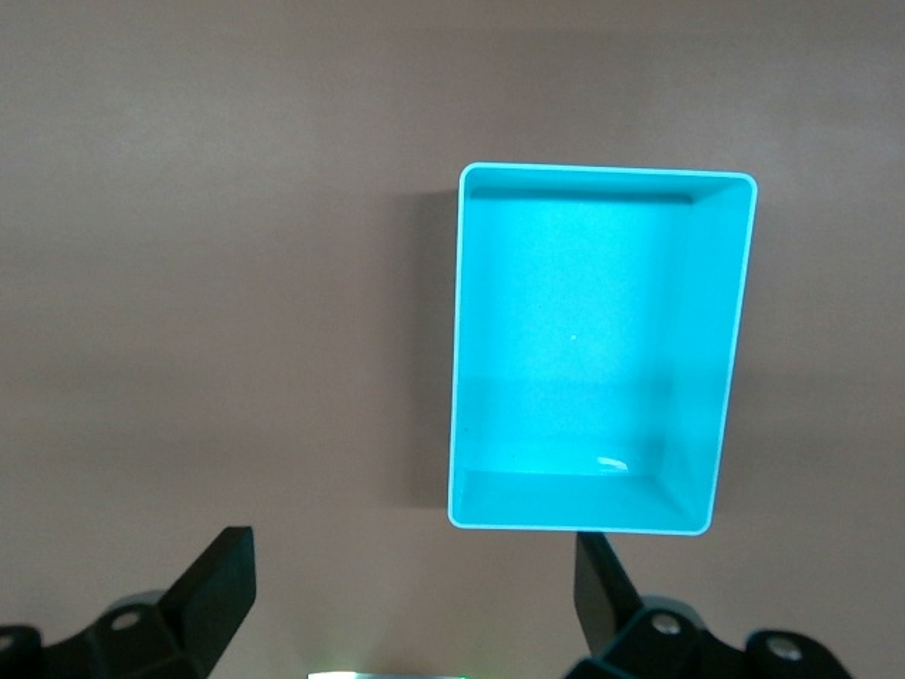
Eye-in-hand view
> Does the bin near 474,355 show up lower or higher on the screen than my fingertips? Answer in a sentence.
The bin near 474,355 is higher in the photo.
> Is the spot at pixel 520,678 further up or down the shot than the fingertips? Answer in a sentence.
In the shot, the spot at pixel 520,678 appears further down.
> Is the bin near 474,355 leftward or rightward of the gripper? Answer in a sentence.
The lateral correction needed for the bin near 474,355 is to the right.
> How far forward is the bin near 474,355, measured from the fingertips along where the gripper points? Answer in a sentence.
The fingertips would draw even with the bin near 474,355 after a forward move of 39.6 cm.
